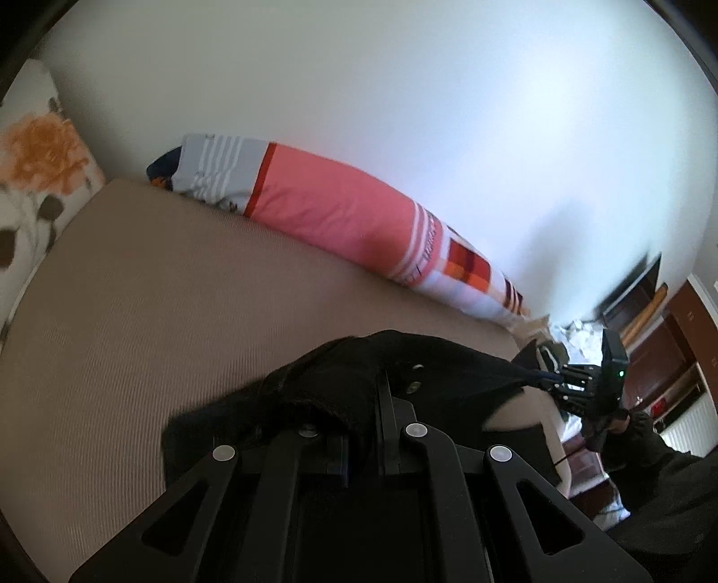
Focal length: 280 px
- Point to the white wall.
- 404,90
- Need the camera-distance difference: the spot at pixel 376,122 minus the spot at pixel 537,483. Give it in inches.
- About 14.2 inches.
